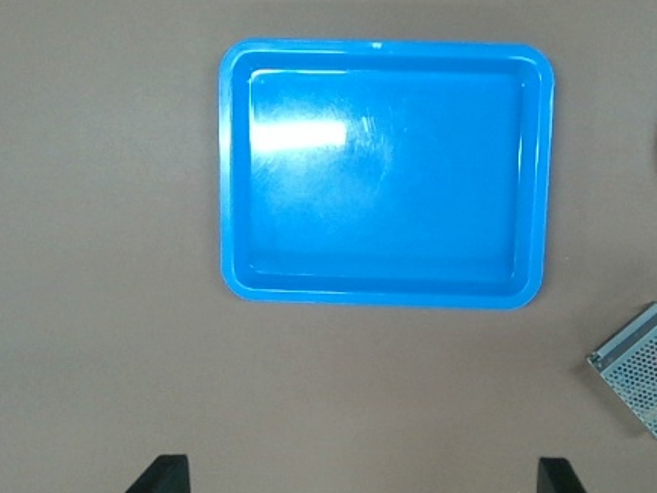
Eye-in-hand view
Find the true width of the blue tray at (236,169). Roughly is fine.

roughly 33 cm

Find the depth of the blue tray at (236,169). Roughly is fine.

61 cm from the camera.

